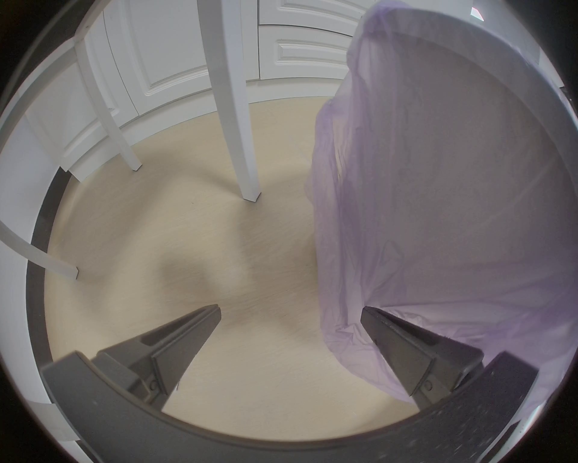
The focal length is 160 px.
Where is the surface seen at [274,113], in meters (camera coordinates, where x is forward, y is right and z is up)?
(0.414, -0.044, 0.373)

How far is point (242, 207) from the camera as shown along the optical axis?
0.260m

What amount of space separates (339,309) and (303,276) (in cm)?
6.9

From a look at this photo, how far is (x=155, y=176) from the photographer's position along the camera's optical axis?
0.289 meters

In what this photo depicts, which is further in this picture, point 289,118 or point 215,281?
point 289,118

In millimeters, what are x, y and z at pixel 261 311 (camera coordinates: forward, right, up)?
(194, -36, -106)

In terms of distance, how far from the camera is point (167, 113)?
0.342 metres

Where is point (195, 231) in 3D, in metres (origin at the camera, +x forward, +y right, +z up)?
(0.235, -0.155, 0.002)

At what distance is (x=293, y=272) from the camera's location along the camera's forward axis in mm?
219

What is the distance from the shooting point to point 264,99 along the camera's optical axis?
0.449m

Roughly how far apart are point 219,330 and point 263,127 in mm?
459

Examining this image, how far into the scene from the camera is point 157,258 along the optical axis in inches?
8.32

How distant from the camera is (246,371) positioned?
158 millimetres

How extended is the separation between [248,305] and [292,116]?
50.5 centimetres

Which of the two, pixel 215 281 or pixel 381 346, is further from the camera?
pixel 215 281

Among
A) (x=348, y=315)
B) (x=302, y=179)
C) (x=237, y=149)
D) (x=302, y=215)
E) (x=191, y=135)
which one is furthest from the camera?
(x=191, y=135)

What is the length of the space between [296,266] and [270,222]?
82 mm

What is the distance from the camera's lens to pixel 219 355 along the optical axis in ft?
0.539

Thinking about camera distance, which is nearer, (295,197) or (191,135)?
(295,197)

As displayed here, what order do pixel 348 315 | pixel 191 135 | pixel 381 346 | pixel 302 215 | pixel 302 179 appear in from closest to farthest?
1. pixel 381 346
2. pixel 348 315
3. pixel 302 215
4. pixel 302 179
5. pixel 191 135

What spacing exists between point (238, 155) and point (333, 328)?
25.6cm

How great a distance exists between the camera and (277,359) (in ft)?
0.552

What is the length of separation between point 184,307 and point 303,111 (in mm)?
588
